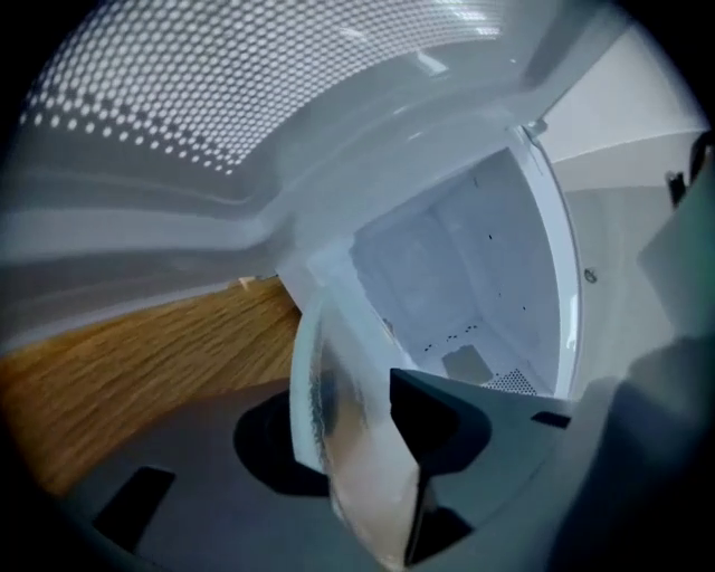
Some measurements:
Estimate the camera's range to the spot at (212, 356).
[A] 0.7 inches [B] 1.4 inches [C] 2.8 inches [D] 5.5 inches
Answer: C
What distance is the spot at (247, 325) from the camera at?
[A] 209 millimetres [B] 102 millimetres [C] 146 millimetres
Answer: B
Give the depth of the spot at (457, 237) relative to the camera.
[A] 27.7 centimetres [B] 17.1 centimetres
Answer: A
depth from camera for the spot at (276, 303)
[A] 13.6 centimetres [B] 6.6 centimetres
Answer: A
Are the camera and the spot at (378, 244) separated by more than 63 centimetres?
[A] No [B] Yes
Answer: A
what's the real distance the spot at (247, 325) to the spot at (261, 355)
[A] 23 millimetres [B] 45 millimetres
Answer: A
